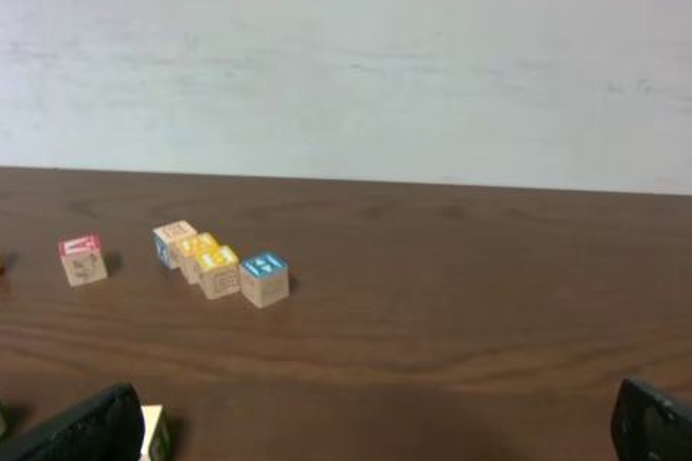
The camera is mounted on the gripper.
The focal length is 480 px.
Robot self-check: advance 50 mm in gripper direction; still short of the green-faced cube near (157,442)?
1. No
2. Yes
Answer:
2.
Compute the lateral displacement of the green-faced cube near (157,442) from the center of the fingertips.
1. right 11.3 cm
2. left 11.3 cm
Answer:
2.
